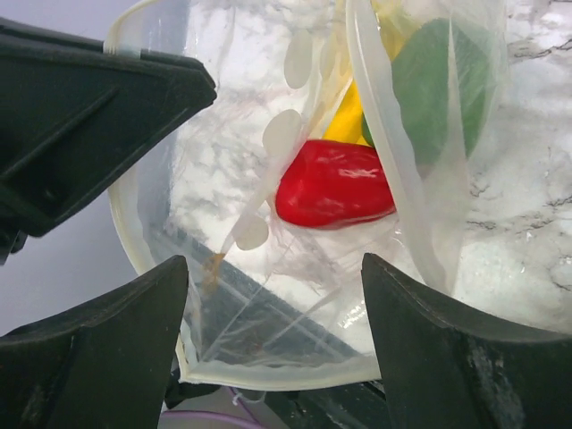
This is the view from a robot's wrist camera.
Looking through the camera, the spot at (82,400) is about 7.2 centimetres away.
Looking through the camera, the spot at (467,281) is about 28.6 centimetres away.
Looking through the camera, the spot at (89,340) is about 7.4 centimetres away.
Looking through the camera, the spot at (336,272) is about 37.4 centimetres away.
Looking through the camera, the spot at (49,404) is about 6.3 centimetres away.
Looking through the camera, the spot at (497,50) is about 25.3 centimetres away.
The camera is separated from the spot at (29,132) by 11.8 centimetres.
